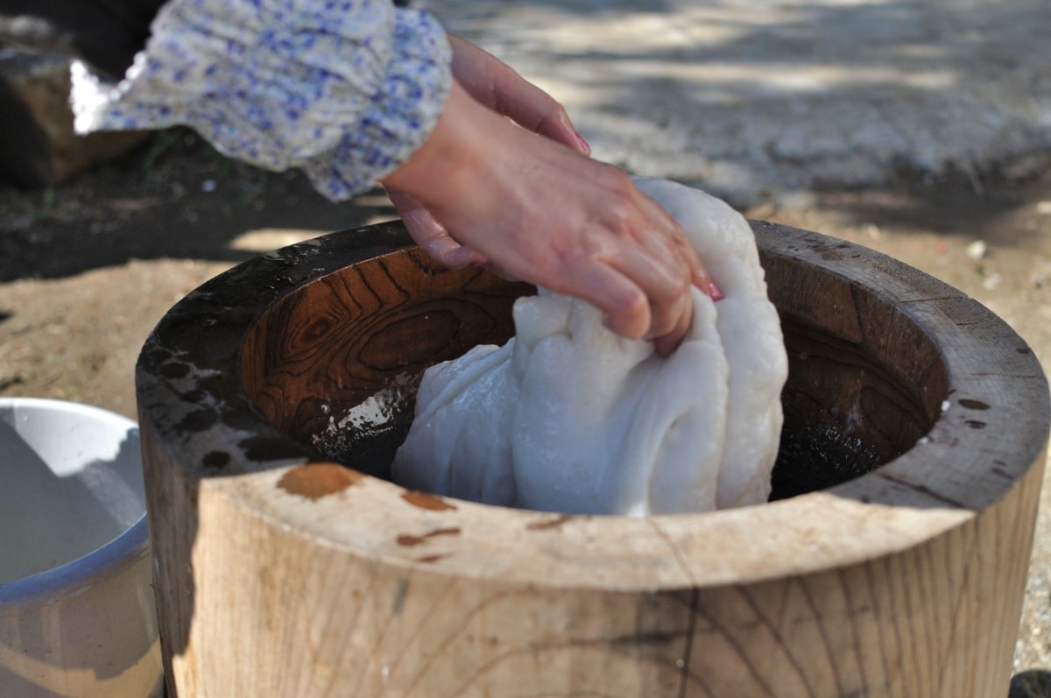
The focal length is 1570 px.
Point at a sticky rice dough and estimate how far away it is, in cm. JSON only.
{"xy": [614, 397], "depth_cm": 88.1}
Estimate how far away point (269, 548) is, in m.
0.73
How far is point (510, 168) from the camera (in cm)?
78.7
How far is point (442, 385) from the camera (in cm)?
99.8
